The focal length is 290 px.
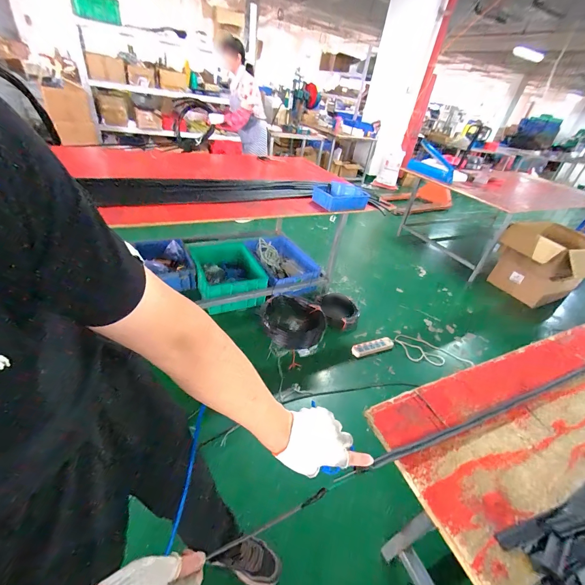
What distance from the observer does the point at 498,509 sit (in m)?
0.488

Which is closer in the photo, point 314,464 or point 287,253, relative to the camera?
point 314,464

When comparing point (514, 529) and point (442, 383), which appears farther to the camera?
point (442, 383)

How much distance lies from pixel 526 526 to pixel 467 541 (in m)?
0.114

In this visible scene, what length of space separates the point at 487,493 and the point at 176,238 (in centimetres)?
216.8

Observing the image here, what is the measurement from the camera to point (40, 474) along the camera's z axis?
1.276 feet

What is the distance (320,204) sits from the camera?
1704 mm

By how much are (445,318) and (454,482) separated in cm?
189.0

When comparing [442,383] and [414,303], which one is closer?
[442,383]

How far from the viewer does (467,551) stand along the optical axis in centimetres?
43.8

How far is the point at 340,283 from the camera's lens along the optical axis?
2372mm

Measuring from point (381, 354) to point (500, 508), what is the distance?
1319 mm

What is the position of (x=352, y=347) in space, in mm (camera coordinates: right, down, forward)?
(372, 333, 1760)

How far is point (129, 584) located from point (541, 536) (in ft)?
2.017

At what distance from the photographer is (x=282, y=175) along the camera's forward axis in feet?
8.153

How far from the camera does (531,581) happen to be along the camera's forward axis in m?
0.415

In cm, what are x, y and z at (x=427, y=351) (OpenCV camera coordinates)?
(88.1, 38.2, 186.7)

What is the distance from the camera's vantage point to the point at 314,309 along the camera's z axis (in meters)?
1.907

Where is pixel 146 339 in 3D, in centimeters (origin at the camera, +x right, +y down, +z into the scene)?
(-17.0, 5.5, 34.1)

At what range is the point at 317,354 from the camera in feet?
5.914

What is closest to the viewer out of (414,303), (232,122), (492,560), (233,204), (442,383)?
(492,560)

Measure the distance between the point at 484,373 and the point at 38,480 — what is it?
89.6cm

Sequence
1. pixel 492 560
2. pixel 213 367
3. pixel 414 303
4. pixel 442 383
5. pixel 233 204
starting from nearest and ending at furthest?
pixel 213 367 → pixel 492 560 → pixel 442 383 → pixel 233 204 → pixel 414 303
